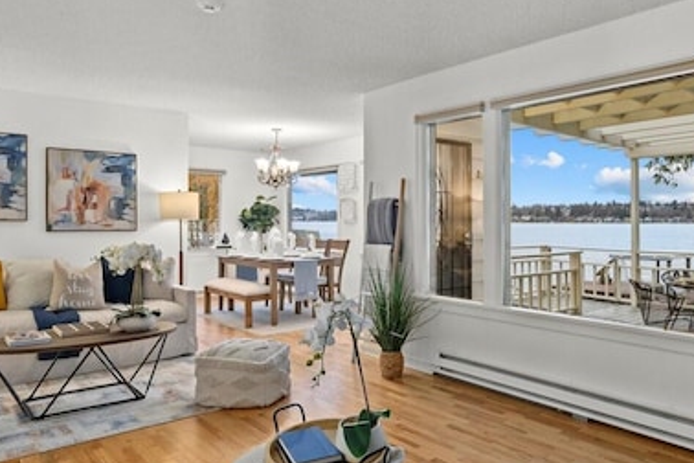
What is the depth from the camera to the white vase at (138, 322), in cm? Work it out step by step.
Edges: (114, 325), (158, 320)
True size across the view ≈ 29.8 cm
Apparent size = sqrt((158 - 114)^2 + (325 - 320)^2) = 44 px
Focal length ≈ 560 px
Distance from the camera = focal length * true size / apparent size = 560 * 29.8 / 44 = 379.3 cm
